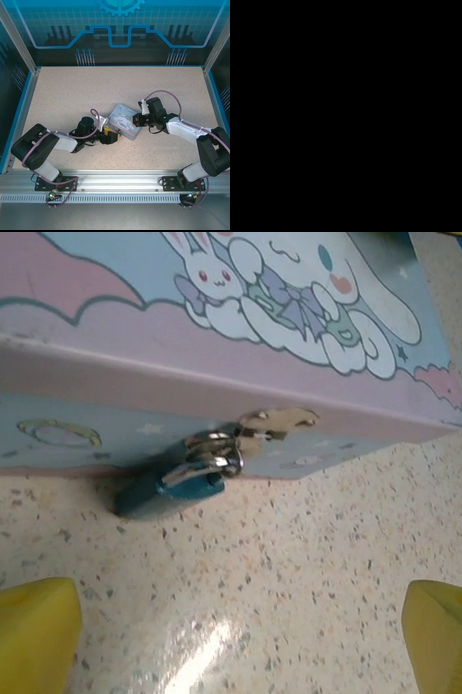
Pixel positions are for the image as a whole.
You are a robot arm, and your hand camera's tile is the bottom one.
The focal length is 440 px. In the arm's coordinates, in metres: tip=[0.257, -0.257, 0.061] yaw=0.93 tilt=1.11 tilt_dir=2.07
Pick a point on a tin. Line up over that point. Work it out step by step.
Tin: pixel (101, 342)
Where the gripper would land: (130, 619)
Offset right in the picture ≈ -0.046 m
Offset up in the picture ≈ 0.030 m
Picture right, in the arm's axes = (cos(yaw), sin(yaw)) = (cos(0.93), sin(0.93)) = (0.598, 0.802)
Picture up, in the arm's axes = (-sin(yaw), cos(yaw)) = (-0.802, 0.598)
Move = offset right × picture right + offset up × picture up = -0.046 × (0.598, 0.802) + 0.030 × (-0.802, 0.598) = (-0.052, -0.019) m
Target = tip + move = (0.257, -0.257) + (-0.052, -0.019) = (0.205, -0.276) m
Distance to move = √((-0.052)² + (-0.019)²) = 0.055 m
Lined up before the move (within 0.02 m)? 0.055 ≥ 0.02, so no
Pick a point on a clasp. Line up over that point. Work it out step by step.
Clasp: pixel (268, 424)
Where the gripper would land: (130, 619)
Offset right in the picture ≈ 0.001 m
Offset up in the picture ≈ 0.039 m
Picture right, in the arm's axes = (cos(yaw), sin(yaw)) = (cos(0.93), sin(0.93)) = (0.598, 0.802)
Picture up, in the arm's axes = (-sin(yaw), cos(yaw)) = (-0.802, 0.598)
Move = offset right × picture right + offset up × picture up = 0.001 × (0.598, 0.802) + 0.039 × (-0.802, 0.598) = (-0.031, 0.024) m
Target = tip + move = (0.257, -0.257) + (-0.031, 0.024) = (0.226, -0.233) m
Distance to move = √((-0.031)² + 0.024²) = 0.039 m
Lined up before the move (within 0.02 m)? 0.039 ≥ 0.02, so no
